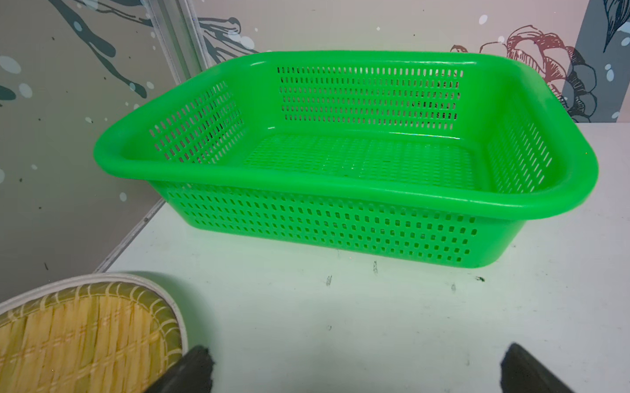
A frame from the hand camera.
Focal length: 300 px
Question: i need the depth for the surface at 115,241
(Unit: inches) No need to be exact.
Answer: 15 inches.

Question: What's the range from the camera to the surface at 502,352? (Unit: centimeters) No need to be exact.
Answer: 18 centimeters.

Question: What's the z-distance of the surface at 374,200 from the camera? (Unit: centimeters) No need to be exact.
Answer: 17 centimeters.

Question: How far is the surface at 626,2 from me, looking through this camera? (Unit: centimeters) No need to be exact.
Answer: 31 centimeters.

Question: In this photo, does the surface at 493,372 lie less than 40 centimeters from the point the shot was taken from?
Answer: Yep.

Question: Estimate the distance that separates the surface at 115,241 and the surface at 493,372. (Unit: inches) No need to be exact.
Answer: 16 inches.

